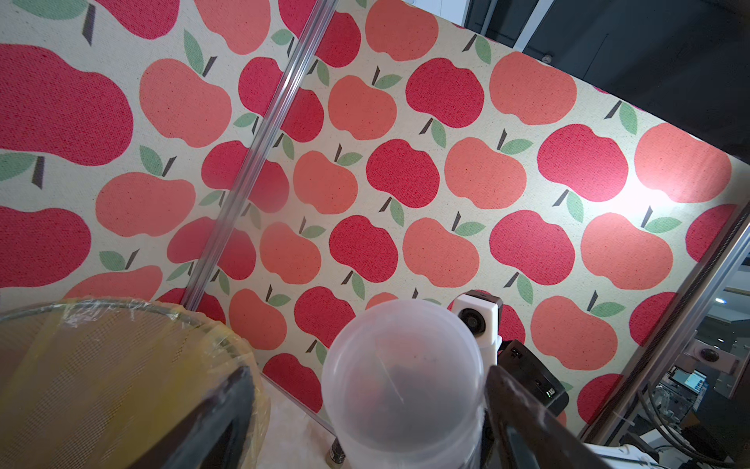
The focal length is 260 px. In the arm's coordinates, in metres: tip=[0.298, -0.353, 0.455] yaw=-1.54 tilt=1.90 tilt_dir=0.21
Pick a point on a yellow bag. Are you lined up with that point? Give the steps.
Yellow bag: at (122, 345)
Going straight down, the gripper lands at: (351, 415)
Offset right in the picture ~ -0.202 m
Offset up in the picture ~ 0.189 m
Picture right, in the arm's axes = (cos(yaw), sin(yaw)) = (cos(-1.54), sin(-1.54)) = (0.031, -1.000)
Picture up, in the arm's axes = (-sin(yaw), cos(yaw)) = (1.000, 0.031)
Move = offset right * picture right + offset up * picture up = -0.202 * (0.031, -1.000) + 0.189 * (1.000, 0.031) = (0.183, 0.208) m
Target = tip + move = (0.298, -0.353) + (0.183, 0.208) = (0.481, -0.145) m
Length of the move = sqrt(0.183**2 + 0.208**2) = 0.277 m
Lined up (within 0.02 m)? 0.277 >= 0.02, so no
